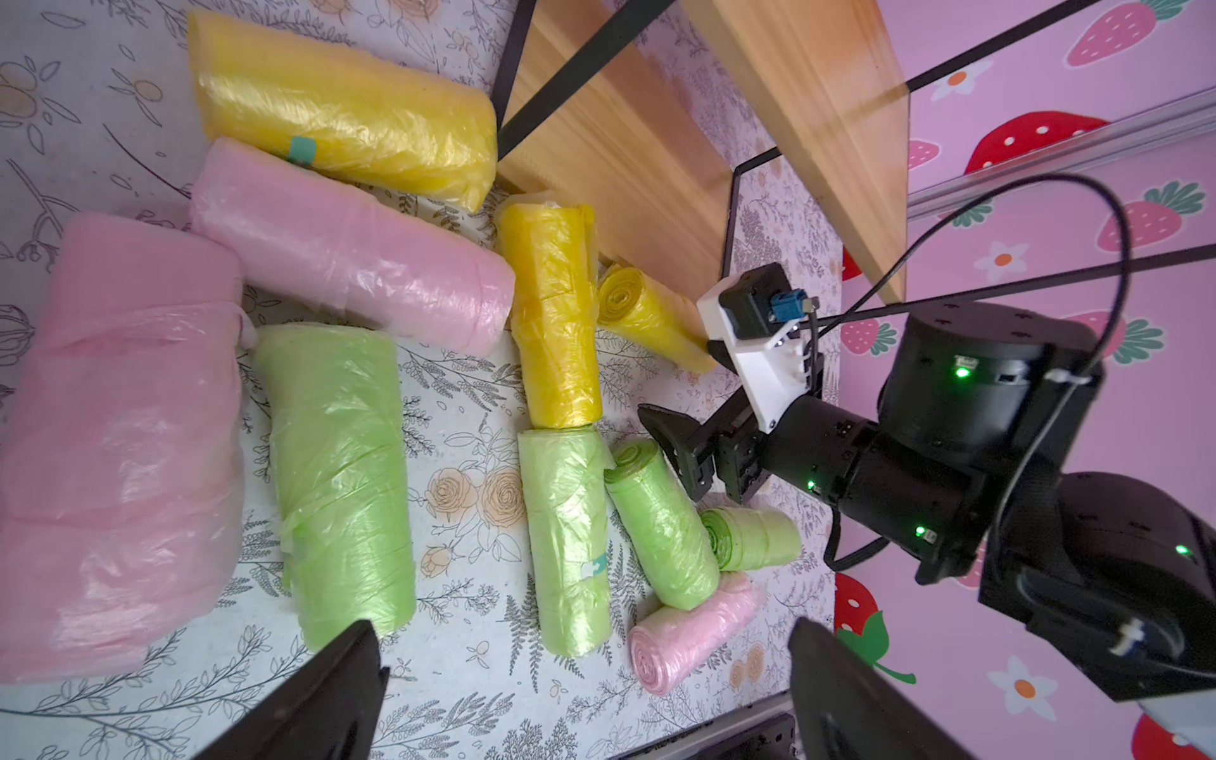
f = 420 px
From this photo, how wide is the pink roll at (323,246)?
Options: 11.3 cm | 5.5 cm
5.5 cm

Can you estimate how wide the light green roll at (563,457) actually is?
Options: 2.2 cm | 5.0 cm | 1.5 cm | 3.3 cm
5.0 cm

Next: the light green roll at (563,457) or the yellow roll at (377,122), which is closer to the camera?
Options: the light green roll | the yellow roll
the yellow roll

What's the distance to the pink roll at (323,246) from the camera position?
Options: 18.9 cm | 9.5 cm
18.9 cm

